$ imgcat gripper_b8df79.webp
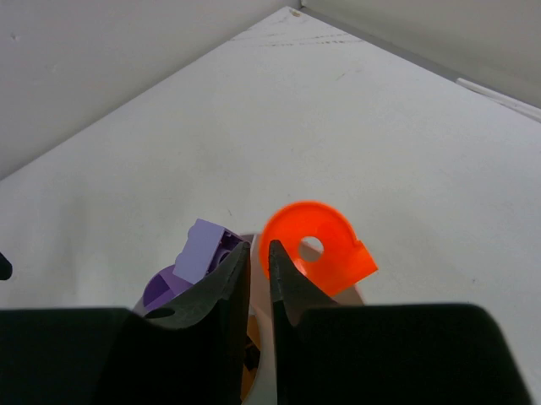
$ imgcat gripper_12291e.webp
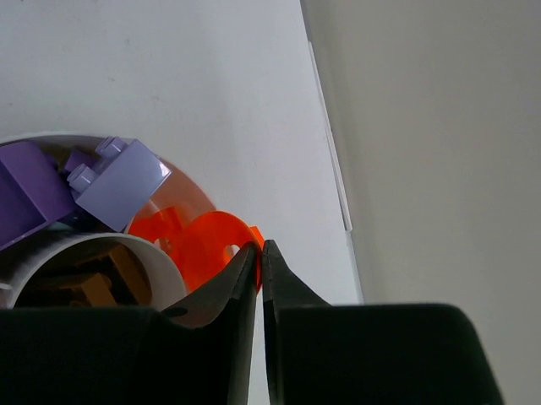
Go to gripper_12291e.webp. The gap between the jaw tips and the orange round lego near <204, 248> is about 0.033 m.
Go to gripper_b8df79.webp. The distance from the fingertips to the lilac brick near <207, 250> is 0.033 m.
